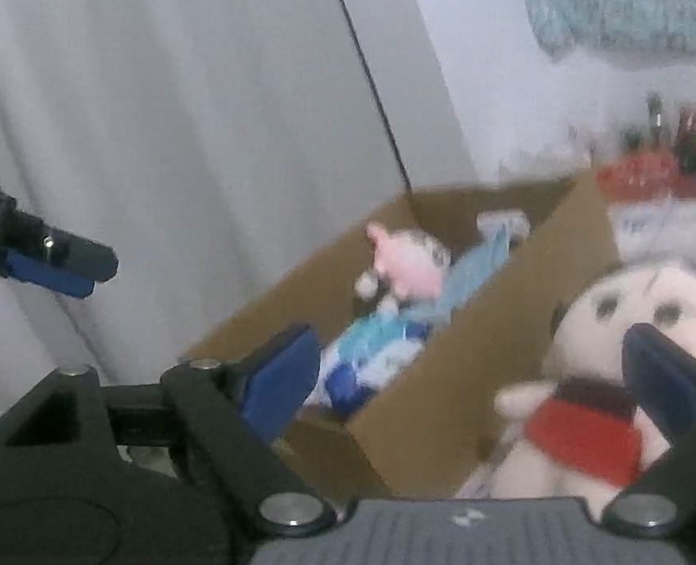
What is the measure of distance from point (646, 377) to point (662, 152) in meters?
1.895

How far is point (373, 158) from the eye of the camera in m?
1.948

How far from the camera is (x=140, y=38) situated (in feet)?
4.880

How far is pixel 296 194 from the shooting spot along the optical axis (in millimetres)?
1820

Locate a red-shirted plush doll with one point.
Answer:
[612, 344]

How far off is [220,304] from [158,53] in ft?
2.342

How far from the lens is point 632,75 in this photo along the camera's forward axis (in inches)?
65.67

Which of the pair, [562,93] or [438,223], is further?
[562,93]

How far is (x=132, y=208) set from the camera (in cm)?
152.8

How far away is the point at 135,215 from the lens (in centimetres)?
153.6

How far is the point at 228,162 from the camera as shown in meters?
1.686

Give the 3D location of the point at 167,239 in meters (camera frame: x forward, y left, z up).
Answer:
(1.595, 0.494, 0.107)

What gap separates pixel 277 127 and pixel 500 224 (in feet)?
3.991

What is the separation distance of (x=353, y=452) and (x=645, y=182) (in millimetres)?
1642

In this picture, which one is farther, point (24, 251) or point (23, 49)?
point (23, 49)

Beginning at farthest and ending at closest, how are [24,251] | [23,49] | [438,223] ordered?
[23,49]
[438,223]
[24,251]

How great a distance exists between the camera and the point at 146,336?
1567 millimetres

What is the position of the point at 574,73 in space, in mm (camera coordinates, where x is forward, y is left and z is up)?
(1807, -735, 690)
